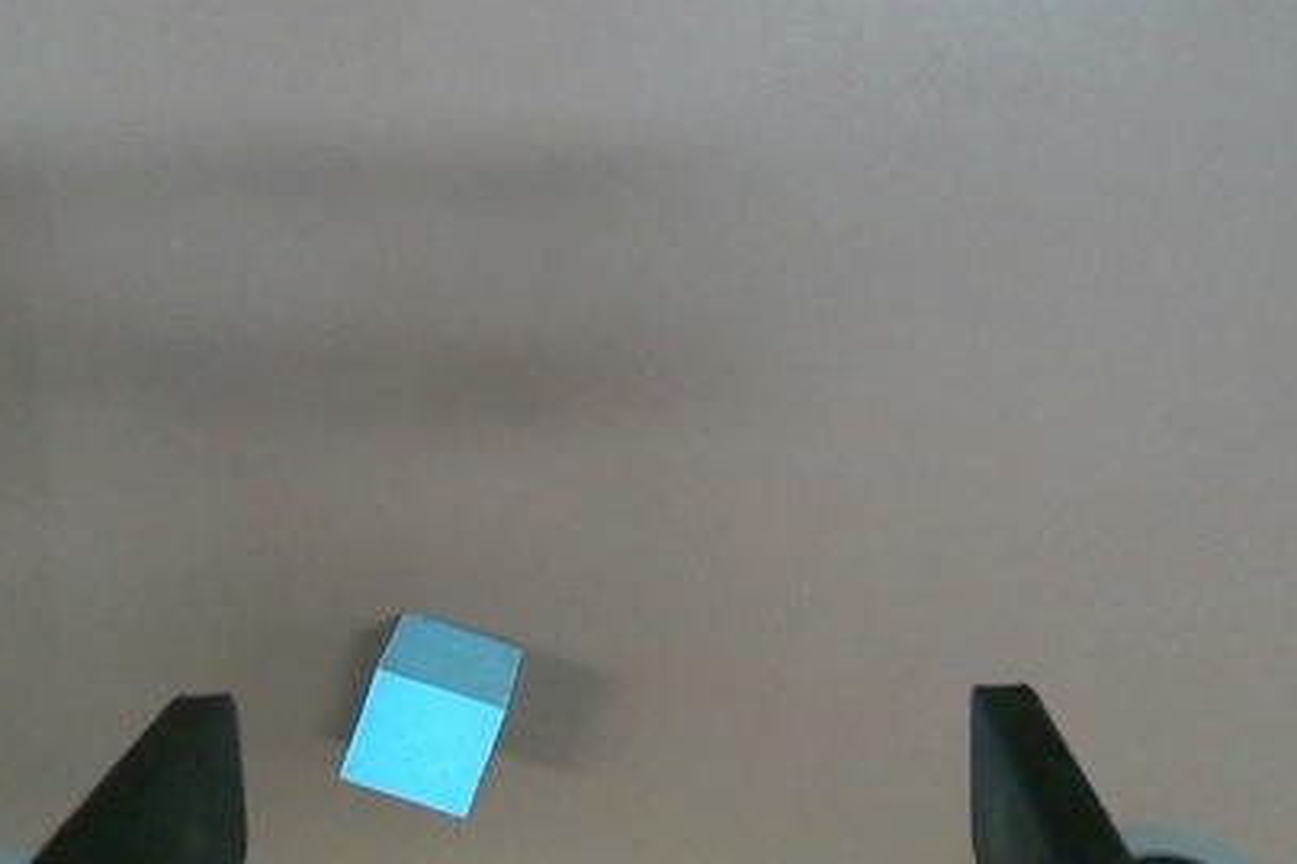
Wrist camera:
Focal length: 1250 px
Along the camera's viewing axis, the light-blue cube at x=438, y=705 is 56 centimetres out.
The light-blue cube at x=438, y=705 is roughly 6 centimetres across.
